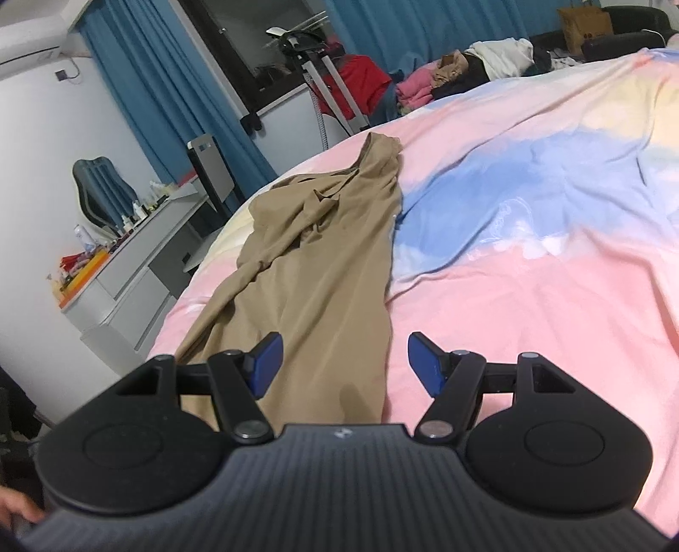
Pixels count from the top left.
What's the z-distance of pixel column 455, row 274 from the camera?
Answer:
29.0 centimetres
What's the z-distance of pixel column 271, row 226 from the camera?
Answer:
52.4 centimetres
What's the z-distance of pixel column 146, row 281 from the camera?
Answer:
116.6 centimetres
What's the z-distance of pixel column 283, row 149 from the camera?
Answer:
181.7 centimetres
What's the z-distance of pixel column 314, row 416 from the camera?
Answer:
21.4 centimetres
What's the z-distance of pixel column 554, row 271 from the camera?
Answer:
22.7 centimetres
